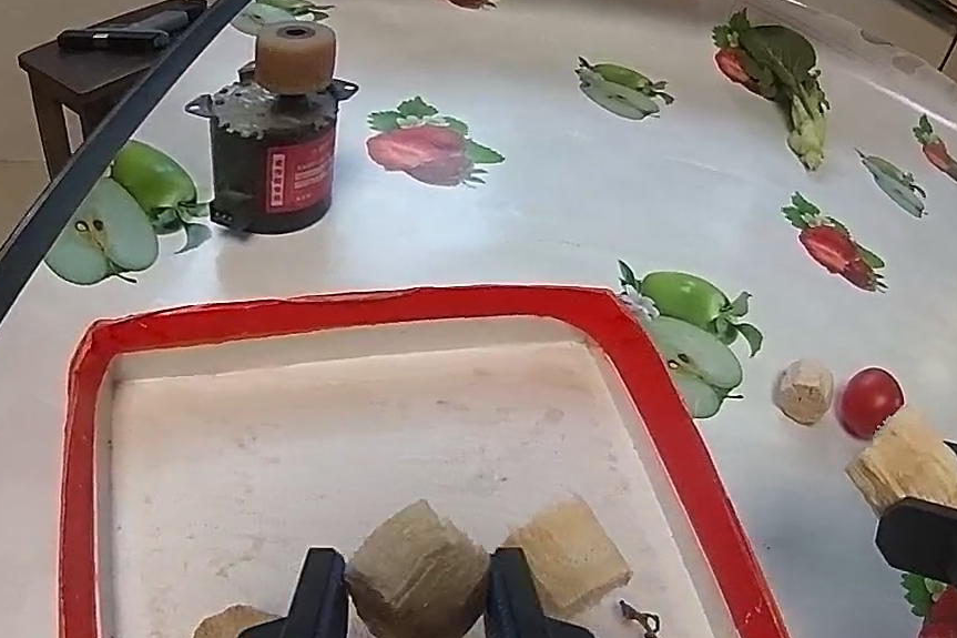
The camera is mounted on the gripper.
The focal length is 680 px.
To bring the camera into contact with one of the tan cap @ 295,53 or the beige sugarcane chunk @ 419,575, which needs more travel? -> The tan cap
Cutting away the image from the top down, is the beige sugarcane chunk gone before the tan cap @ 295,53? -> No
